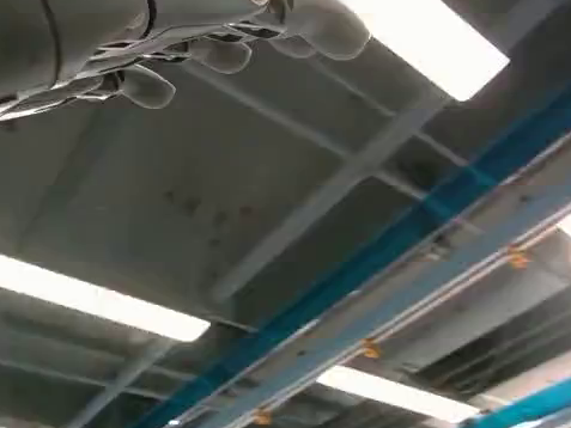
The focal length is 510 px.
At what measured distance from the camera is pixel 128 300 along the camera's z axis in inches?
93.94

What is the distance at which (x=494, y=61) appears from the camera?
178.9cm

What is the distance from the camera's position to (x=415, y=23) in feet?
5.429

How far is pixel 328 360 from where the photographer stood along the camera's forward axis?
2.969 meters

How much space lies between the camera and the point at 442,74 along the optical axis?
5.914 feet

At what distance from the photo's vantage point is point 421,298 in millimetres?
2680

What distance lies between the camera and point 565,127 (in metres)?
2.118
